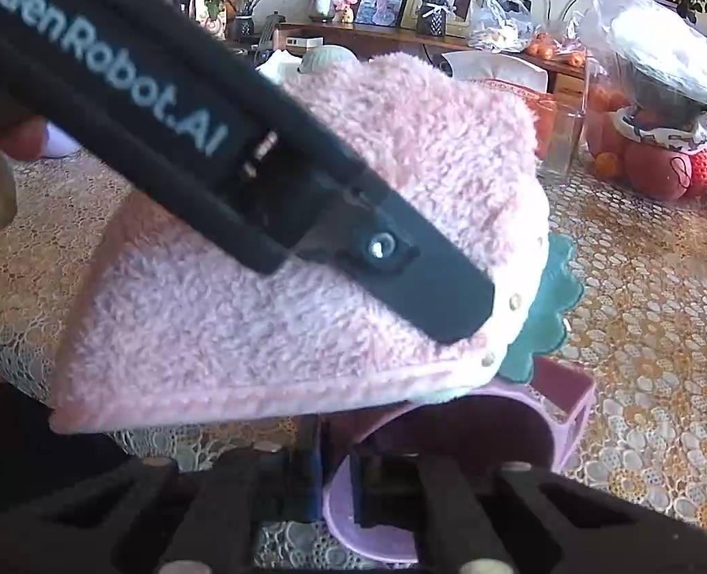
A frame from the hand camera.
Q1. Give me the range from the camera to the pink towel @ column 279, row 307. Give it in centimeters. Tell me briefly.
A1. Roughly 9.9 centimetres.

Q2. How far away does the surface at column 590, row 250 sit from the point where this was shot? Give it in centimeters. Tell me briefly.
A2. Close to 38.0 centimetres.

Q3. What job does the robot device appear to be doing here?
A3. It seems to be handling a fluffy pink cloth over a table.

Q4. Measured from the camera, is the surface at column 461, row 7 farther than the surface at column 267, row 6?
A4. No.

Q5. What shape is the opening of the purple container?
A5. Round

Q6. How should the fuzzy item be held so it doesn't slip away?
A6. Pinch a thick fold firmly

